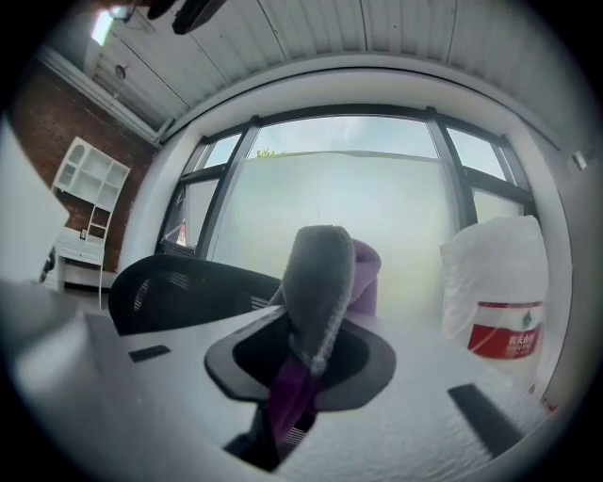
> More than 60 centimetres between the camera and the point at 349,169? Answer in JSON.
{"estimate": true}
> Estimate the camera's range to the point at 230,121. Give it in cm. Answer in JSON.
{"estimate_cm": 131.7}
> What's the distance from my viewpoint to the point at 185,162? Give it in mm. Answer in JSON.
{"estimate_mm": 1404}
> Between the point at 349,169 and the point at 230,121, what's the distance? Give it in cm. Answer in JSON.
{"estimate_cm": 156.8}
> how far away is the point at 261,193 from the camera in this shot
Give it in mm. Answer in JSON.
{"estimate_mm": 1036}
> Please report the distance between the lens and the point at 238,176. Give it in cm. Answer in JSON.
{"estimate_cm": 115.9}
